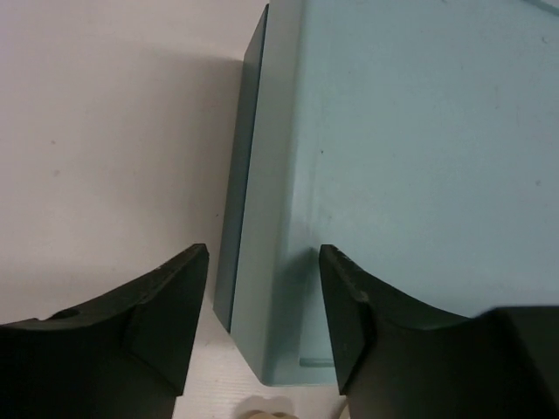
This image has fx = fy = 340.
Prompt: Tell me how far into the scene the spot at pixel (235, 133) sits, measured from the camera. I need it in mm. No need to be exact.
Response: approx. 308mm

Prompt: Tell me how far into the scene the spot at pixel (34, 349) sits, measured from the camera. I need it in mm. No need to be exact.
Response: approx. 47mm

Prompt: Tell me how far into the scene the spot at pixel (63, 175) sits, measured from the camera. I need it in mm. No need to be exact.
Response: approx. 268mm

